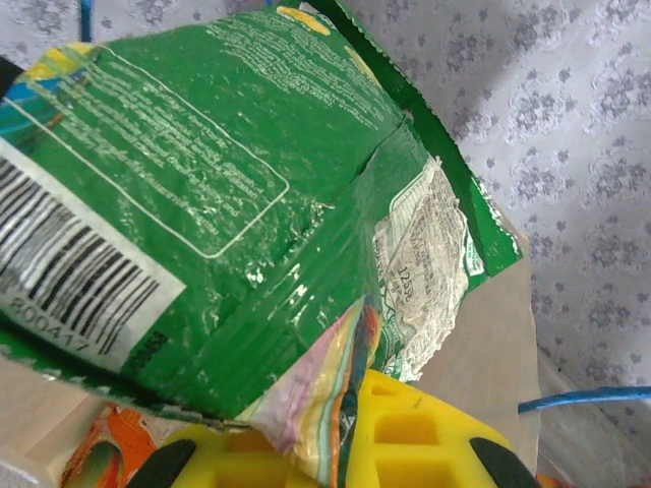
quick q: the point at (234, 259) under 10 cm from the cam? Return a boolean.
True
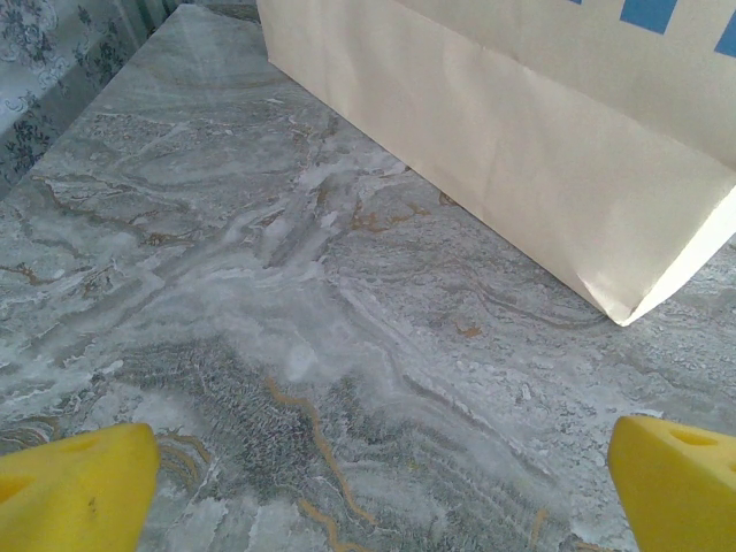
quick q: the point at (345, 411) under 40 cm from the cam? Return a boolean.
True
